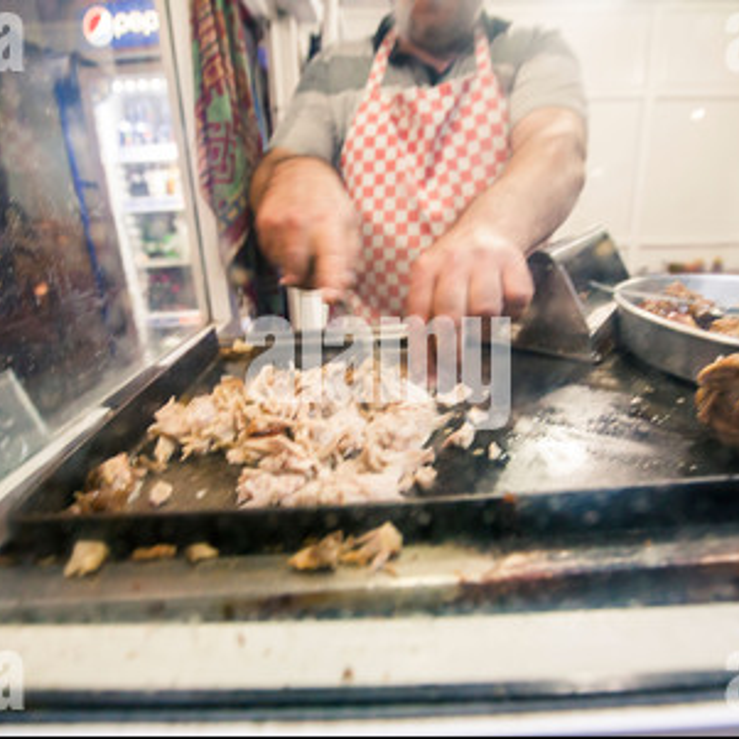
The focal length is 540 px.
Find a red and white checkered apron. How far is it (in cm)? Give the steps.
Location: (418, 170)
Edge pixels: (359, 315), (479, 30)
Apparent size = √((479 − 359)² + (315 − 30)²) = 309 px
True size ≈ 48.0 cm
Distance = focal length × true size ÷ apparent size = 540 × 48.0 ÷ 309 = 83.9 cm
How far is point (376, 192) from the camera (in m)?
0.84
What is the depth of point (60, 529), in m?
0.38
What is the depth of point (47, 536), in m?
0.39
